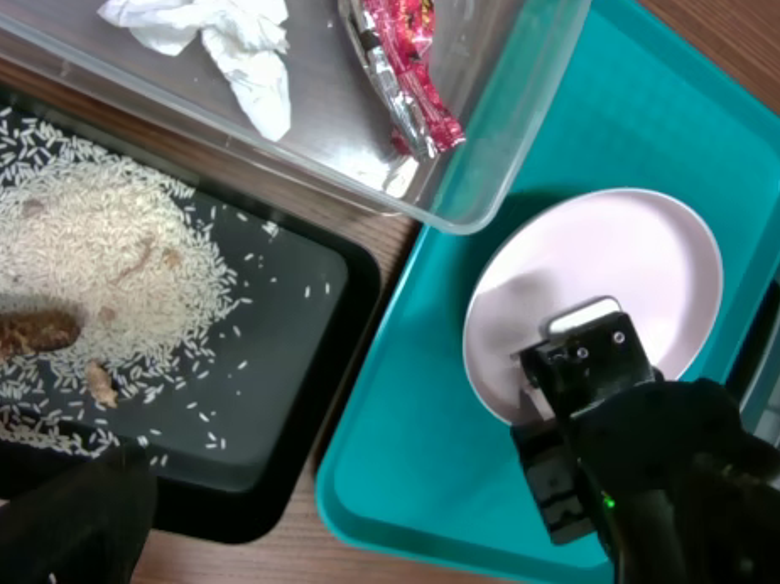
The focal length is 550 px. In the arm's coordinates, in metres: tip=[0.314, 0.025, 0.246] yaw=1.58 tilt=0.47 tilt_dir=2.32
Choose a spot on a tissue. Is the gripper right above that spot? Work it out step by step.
Tissue: at (230, 9)
Going straight down, the gripper lands at: (268, 280)
Error right in the picture ~ -0.019 m
Error up in the picture ~ 0.135 m
Picture right, in the arm's axes = (cos(yaw), sin(yaw)) = (cos(1.58), sin(1.58)) = (-0.009, 1.000)
Picture up, in the arm's axes = (-sin(yaw), cos(yaw)) = (-1.000, -0.009)
Move = error right * picture right + error up * picture up = -0.019 * (-0.009, 1.000) + 0.135 * (-1.000, -0.009) = (-0.135, -0.020) m
Target = tip + move = (0.314, 0.025) + (-0.135, -0.020) = (0.179, 0.005) m
Distance to move = sqrt((-0.135)**2 + (-0.020)**2) = 0.136 m
Lined up (within 0.02 m)? 0.136 >= 0.02, so no
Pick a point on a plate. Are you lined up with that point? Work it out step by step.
Plate: at (620, 245)
Going straight down, the gripper lands at: (268, 280)
Error right in the picture ~ 0.239 m
Error up in the picture ~ 0.018 m
Picture right, in the arm's axes = (cos(yaw), sin(yaw)) = (cos(1.58), sin(1.58)) = (-0.009, 1.000)
Picture up, in the arm's axes = (-sin(yaw), cos(yaw)) = (-1.000, -0.009)
Move = error right * picture right + error up * picture up = 0.239 * (-0.009, 1.000) + 0.018 * (-1.000, -0.009) = (-0.020, 0.239) m
Target = tip + move = (0.314, 0.025) + (-0.020, 0.239) = (0.294, 0.264) m
Distance to move = sqrt((-0.020)**2 + 0.239**2) = 0.240 m
Lined up (within 0.02 m)? 0.240 >= 0.02, so no
